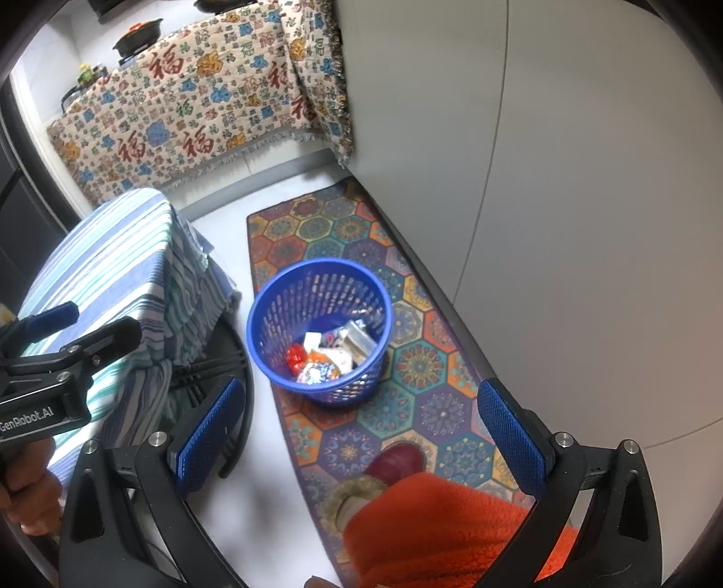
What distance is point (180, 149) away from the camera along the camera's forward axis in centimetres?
76.0

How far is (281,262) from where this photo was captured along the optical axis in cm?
85.8

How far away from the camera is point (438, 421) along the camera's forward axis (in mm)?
546

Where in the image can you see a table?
(118, 276)

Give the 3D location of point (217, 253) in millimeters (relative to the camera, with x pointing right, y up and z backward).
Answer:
(-522, 170, -926)

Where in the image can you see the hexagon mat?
[407,362]

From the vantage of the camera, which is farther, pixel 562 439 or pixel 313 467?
pixel 313 467

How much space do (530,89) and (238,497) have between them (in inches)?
34.63

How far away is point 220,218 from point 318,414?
2.970ft

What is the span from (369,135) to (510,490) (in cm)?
89.8

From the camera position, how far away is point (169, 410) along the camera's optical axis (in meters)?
0.363

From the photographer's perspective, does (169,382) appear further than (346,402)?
No

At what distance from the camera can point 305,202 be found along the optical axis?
101.5cm

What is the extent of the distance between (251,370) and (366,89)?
0.744 m

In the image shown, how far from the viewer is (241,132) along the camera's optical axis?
83.0cm

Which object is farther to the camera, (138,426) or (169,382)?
(169,382)

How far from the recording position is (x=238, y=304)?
0.784 metres

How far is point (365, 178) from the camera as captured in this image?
80.3 centimetres

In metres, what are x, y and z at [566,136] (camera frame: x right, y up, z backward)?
(0.200, 0.157, -0.175)

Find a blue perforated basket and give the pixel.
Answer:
(271, 312)
